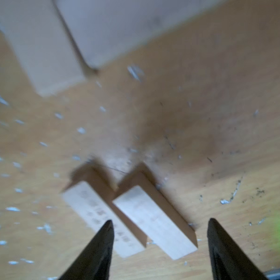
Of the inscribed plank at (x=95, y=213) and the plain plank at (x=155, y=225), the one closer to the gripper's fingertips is the plain plank.
